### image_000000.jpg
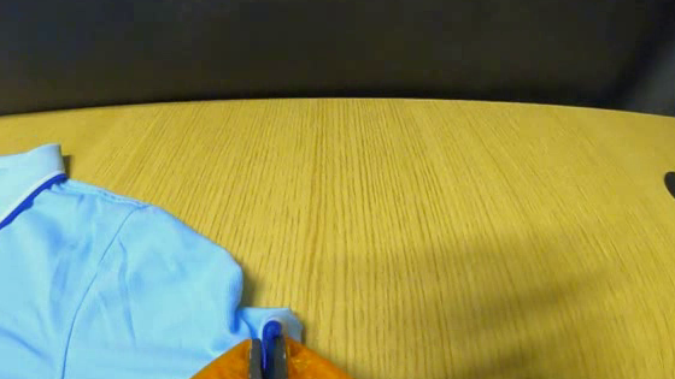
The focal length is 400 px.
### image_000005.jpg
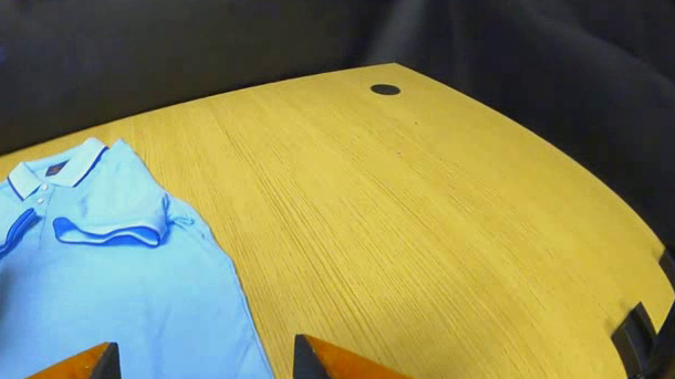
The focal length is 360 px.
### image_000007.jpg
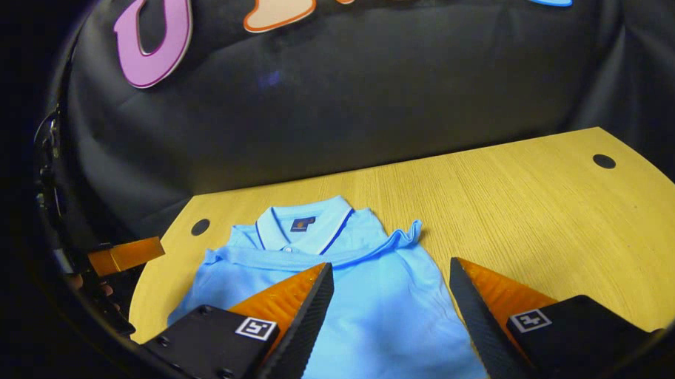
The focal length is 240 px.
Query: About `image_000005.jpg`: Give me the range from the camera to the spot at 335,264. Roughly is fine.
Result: 30cm
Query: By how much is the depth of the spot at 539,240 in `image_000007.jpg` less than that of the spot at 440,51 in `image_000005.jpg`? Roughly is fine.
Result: 68cm
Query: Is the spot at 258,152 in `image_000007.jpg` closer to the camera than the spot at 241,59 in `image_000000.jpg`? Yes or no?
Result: no
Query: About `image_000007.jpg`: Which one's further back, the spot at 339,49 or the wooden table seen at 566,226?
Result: the spot at 339,49
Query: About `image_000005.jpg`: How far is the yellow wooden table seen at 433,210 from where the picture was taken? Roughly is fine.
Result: 36cm
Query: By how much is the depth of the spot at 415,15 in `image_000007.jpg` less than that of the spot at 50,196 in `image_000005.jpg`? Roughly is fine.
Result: 9cm
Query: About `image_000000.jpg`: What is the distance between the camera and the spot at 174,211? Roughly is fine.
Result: 21cm
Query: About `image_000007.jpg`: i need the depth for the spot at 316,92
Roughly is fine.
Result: 35cm
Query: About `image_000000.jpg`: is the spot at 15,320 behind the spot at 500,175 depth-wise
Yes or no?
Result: no
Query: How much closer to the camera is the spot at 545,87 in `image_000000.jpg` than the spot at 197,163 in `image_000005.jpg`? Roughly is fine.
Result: 8cm
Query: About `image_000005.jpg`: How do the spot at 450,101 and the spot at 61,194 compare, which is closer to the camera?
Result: the spot at 61,194
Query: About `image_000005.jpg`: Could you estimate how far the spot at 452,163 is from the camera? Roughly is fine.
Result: 44cm
